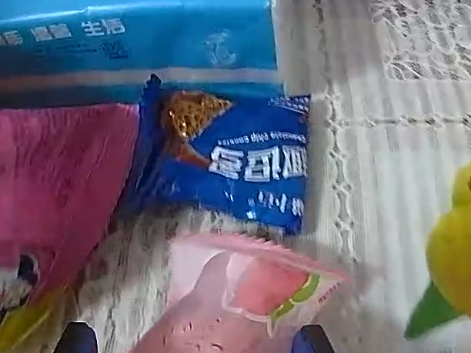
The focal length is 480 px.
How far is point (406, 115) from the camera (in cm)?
16.3
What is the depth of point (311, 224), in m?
0.15
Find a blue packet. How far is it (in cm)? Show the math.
Pixel: (208, 151)
Edge pixels: (137, 142), (306, 165)
Span in the image = √((306 − 137)² + (165 − 142)²) = 171 px
Actual span ≈ 5.8 cm
Distance = focal length × actual span ÷ span in the image = 480 × 5.8 ÷ 171 = 16.3 cm
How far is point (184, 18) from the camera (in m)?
0.14
